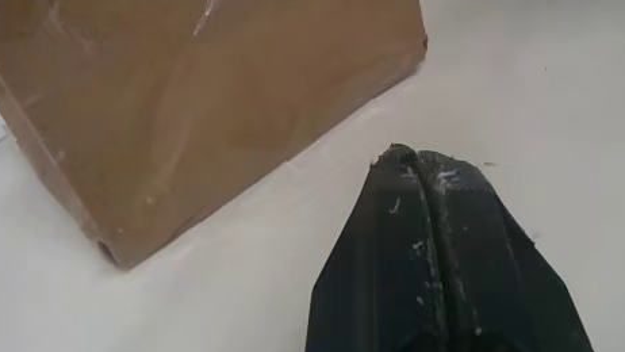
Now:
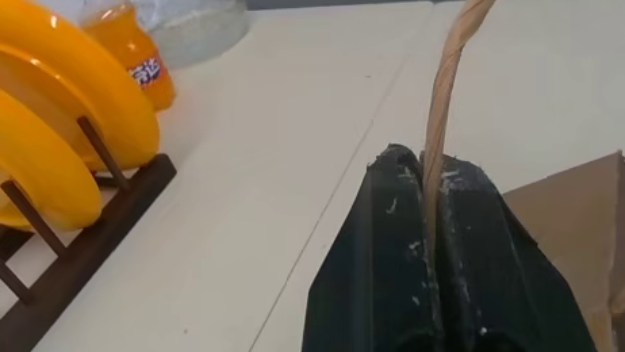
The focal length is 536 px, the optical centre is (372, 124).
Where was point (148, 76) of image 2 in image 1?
out of view
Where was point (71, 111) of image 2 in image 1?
out of view
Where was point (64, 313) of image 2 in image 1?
out of view
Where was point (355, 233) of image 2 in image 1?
on the gripper
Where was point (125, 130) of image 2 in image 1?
out of view
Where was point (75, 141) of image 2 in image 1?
out of view
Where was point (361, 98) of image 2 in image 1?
out of view
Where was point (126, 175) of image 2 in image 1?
out of view
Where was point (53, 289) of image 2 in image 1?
out of view
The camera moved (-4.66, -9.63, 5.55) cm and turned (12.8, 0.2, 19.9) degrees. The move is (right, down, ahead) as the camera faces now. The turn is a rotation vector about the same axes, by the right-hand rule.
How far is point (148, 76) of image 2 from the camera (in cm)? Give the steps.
Match in image 1: out of view, so can't triangulate
Depth by eye ≈ 53.2 cm
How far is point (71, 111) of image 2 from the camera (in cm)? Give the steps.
Match in image 1: out of view, so can't triangulate
Depth by eye ≈ 37.9 cm
